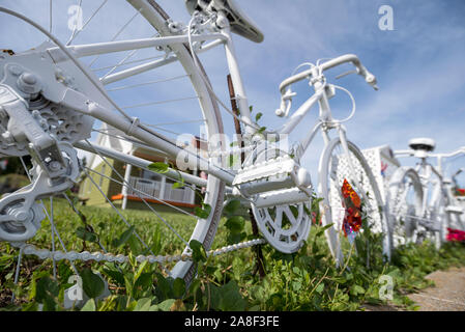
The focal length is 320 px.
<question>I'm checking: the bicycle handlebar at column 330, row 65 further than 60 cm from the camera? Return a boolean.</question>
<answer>True</answer>
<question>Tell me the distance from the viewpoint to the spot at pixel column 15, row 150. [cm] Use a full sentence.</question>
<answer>The spot at pixel column 15, row 150 appears at a camera distance of 45.3 cm.</answer>
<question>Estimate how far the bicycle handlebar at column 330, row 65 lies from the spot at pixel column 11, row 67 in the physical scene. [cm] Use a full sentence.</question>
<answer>The 3D distance between the spot at pixel column 11, row 67 and the bicycle handlebar at column 330, row 65 comes to 101.8 cm.</answer>
